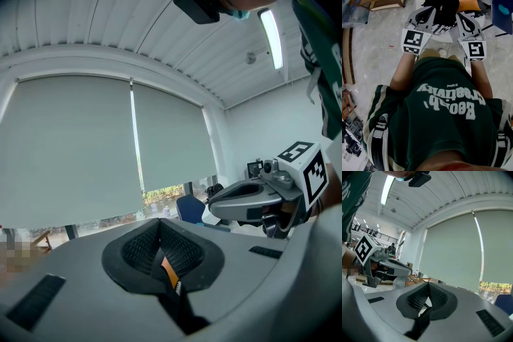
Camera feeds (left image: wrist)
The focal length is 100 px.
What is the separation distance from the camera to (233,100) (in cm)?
258.8

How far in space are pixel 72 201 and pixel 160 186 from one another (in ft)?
3.412

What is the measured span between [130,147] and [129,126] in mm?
289

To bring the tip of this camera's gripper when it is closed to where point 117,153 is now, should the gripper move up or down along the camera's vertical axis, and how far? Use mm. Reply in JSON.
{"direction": "up", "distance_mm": 254}

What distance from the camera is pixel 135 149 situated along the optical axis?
1.189 metres

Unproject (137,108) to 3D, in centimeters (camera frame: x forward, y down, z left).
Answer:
(125.8, -90.8, 46.4)

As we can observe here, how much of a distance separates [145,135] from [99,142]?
1.953 feet

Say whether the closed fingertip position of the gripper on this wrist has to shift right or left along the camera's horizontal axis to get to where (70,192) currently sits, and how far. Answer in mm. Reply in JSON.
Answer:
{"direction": "left", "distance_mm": 968}

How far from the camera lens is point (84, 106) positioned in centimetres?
81.5

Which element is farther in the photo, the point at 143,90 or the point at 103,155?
the point at 143,90

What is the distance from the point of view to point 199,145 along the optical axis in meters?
2.080

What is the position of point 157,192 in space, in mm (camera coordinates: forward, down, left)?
(1634, 350, 223)

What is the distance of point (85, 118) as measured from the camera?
2.730 ft

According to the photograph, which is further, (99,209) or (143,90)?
(143,90)

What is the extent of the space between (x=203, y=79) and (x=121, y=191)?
2.828m

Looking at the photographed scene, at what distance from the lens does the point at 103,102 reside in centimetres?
96.1

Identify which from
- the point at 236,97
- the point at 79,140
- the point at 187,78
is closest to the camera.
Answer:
the point at 79,140

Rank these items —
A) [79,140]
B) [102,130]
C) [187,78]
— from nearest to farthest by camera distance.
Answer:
[79,140] < [102,130] < [187,78]

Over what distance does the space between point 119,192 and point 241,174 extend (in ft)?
11.220

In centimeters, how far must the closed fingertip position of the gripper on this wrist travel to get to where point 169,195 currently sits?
173.6

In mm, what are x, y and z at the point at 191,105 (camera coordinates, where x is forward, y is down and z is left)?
(2148, -1571, -516)

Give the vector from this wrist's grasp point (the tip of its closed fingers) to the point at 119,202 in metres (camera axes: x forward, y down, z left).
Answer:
(0.896, 0.302, 0.557)

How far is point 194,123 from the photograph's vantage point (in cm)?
208.8

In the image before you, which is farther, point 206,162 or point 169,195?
point 206,162

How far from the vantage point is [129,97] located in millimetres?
1198

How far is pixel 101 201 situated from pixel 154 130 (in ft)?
3.734

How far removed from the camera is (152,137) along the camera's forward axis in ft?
4.460
